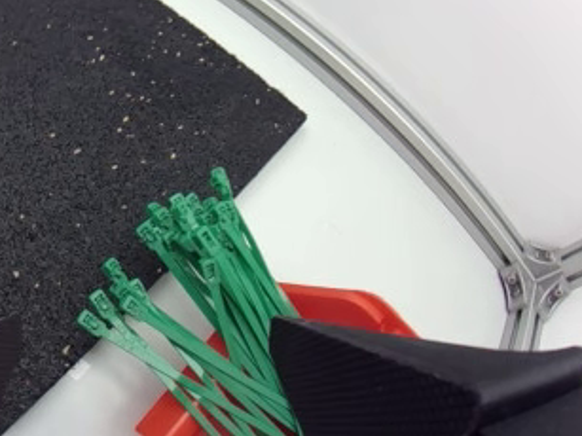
how far is it the surface at (69,124) to the surface at (353,133)
Measure in millimetres.
Best guess: 299 millimetres.
Work out how far the surface at (520,234) is from the surface at (220,311). Measure in millimetres.
457 millimetres or so.
Please report the distance between the lens and the surface at (279,69). Measure in millimetres.
The camera is 460 millimetres from the surface at (279,69).
From where this photo was taken, how far away is the surface at (69,124)? Measure in millimetres.
Estimated at 297 millimetres.
Tell me how far it is between the surface at (355,381) and the surface at (285,258). Measure in millimetres.
Roughly 285 millimetres.
How far is the surface at (355,381) from where the picture was taken? Measure in millimetres.
Roughly 75 millimetres from the viewpoint.
how about the surface at (285,258), is it farther than 500 millimetres from the camera
(yes/no)
no
The surface at (353,133) is how far from the camera? Measure in millimetres.
473 millimetres, roughly.
